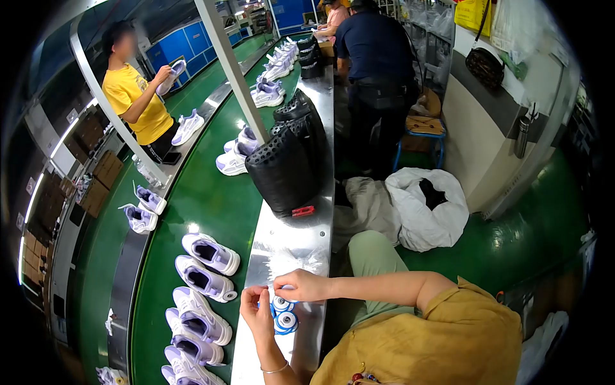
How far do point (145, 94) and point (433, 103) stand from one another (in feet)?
6.349

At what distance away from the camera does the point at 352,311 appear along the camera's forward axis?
0.530 meters

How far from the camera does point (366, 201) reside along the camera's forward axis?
112.6cm

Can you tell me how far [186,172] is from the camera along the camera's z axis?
92.5 cm

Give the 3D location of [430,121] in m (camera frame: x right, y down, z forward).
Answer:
(0.827, -0.400, 1.044)

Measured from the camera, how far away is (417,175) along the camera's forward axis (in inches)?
44.10

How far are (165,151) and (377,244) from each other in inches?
48.76

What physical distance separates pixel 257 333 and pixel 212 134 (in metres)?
1.131

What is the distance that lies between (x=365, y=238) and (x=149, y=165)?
1005mm

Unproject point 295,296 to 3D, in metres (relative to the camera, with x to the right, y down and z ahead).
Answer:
(-0.015, 0.216, 0.333)

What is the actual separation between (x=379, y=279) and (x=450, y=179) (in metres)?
1.021

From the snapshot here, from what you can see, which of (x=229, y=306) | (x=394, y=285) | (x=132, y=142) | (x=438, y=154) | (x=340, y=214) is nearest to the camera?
(x=394, y=285)

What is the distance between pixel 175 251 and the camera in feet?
2.094

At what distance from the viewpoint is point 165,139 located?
97.6 cm

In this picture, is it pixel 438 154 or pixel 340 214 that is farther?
pixel 438 154

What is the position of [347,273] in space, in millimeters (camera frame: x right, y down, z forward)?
(140, 288, 575)

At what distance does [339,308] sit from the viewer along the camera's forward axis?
569mm

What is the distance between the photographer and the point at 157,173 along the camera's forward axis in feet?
2.605

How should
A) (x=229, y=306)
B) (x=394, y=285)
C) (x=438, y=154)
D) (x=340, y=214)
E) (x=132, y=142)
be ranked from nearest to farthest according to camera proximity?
1. (x=394, y=285)
2. (x=229, y=306)
3. (x=132, y=142)
4. (x=340, y=214)
5. (x=438, y=154)

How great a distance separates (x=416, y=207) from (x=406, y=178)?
0.259 metres

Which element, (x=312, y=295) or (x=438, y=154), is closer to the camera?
(x=312, y=295)

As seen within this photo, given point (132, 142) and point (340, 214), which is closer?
point (132, 142)

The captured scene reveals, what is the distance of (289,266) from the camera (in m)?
0.490
